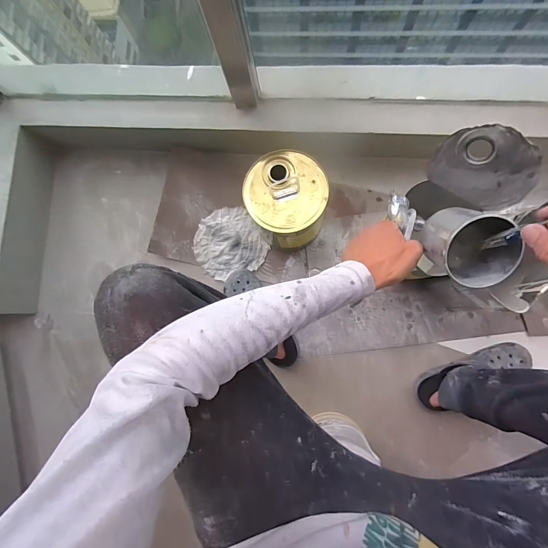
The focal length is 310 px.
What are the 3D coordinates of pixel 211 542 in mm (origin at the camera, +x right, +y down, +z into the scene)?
(-71, 304, 357)

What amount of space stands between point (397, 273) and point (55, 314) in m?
0.864

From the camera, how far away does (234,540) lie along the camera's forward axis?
34.8cm

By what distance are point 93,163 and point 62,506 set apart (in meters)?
0.881

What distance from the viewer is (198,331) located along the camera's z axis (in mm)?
288

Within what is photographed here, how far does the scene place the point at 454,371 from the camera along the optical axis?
0.636 meters

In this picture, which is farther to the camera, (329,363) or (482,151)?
(329,363)

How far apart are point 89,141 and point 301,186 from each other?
23.49 inches

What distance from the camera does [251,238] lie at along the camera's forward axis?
31.33 inches

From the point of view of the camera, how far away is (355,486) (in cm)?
37.6

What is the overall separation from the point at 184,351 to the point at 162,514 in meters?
0.558

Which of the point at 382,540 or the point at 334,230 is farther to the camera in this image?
the point at 334,230

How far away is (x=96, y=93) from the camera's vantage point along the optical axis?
0.733m

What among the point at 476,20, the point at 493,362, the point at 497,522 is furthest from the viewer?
the point at 493,362

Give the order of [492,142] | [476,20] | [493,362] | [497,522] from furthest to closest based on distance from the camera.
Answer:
[493,362] > [492,142] > [497,522] > [476,20]

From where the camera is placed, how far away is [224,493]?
0.349 m

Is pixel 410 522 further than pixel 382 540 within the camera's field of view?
Yes

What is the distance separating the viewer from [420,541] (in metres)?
0.323

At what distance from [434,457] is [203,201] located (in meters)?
0.813

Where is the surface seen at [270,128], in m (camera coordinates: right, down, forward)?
(-0.007, -0.341, 0.737)

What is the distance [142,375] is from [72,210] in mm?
801

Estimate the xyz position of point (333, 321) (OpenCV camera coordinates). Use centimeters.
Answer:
(14.3, 11.5, 75.9)

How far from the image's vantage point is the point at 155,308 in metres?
0.325
